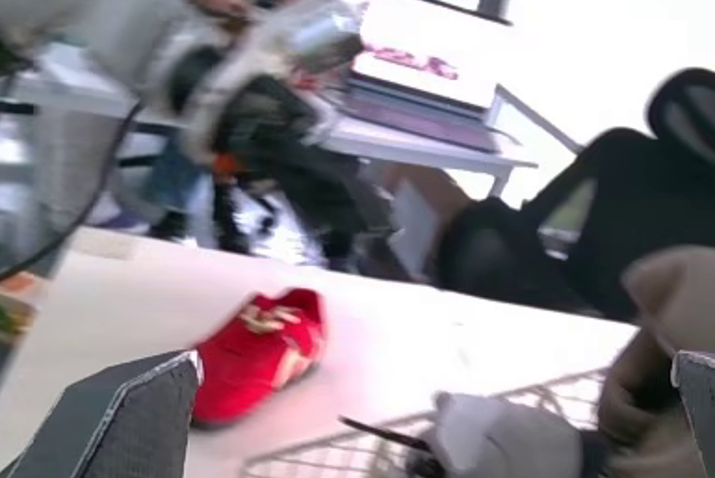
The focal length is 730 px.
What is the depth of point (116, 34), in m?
0.38
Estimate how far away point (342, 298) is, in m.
0.73
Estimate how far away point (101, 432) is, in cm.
7.2
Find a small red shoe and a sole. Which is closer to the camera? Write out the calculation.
Small red shoe: at (272, 343), depth ~ 55.4 cm
Sole: at (595, 449), depth ~ 28.3 cm
Compare the depths: 28.3 < 55.4
Answer: sole
